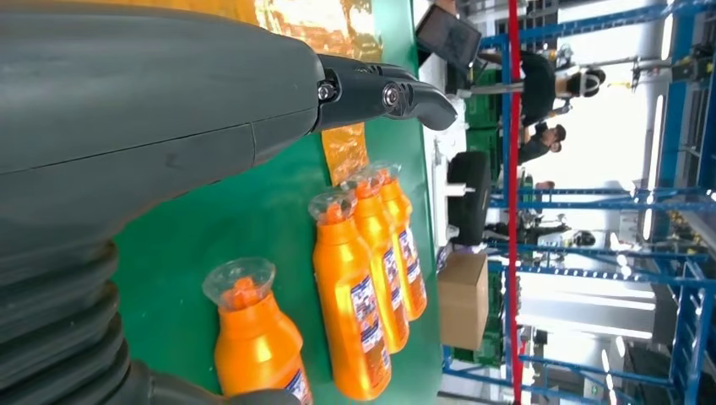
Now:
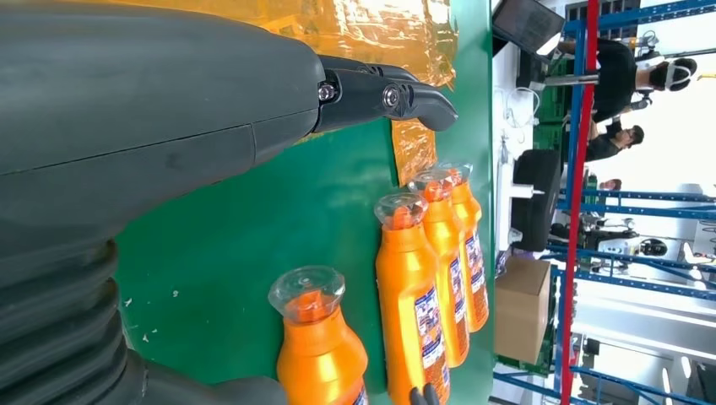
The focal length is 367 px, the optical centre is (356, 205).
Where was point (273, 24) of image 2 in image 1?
hidden
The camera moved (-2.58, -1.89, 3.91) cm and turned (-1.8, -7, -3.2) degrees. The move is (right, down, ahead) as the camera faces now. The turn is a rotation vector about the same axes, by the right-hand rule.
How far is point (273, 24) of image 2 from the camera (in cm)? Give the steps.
In image 1: hidden, so can't triangulate
Estimated depth ≈ 29.2 cm
